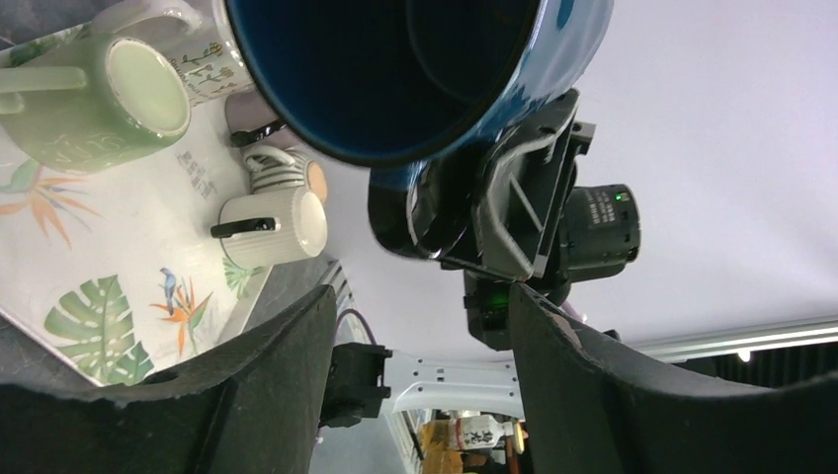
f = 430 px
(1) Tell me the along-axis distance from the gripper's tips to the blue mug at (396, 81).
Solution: 0.054 metres
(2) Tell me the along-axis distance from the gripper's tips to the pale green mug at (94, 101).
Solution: 0.168 metres
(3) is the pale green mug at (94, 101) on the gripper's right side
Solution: no
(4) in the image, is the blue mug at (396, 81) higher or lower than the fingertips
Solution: higher
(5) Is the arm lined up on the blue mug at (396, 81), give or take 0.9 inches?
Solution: no
